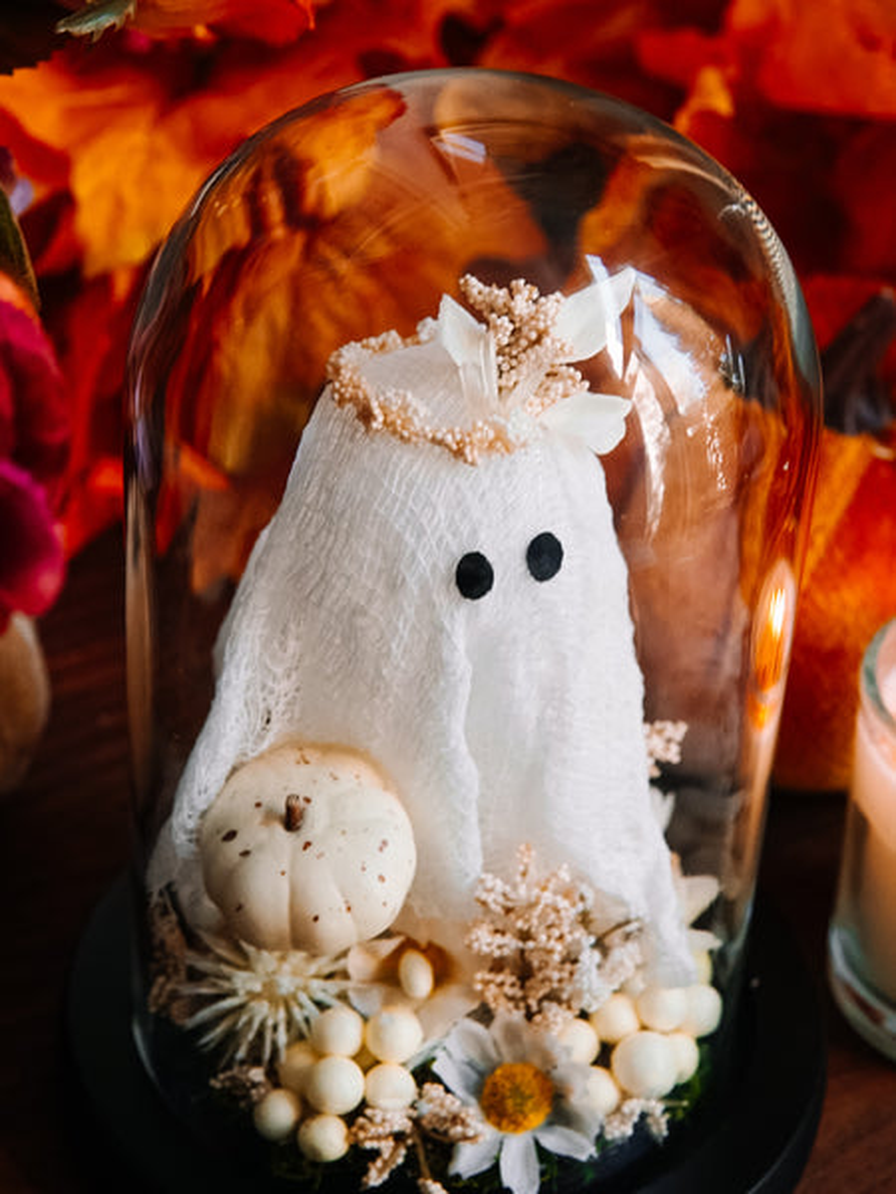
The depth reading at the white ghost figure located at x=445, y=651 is 451 mm.
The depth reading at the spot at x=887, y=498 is 562 mm.
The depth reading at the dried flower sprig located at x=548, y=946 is 468 mm.
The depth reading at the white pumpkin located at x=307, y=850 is 444 mm.
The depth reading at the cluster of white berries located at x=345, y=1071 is 460 mm.
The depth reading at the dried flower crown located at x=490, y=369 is 451 mm.
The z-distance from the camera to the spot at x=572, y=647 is 463 mm.
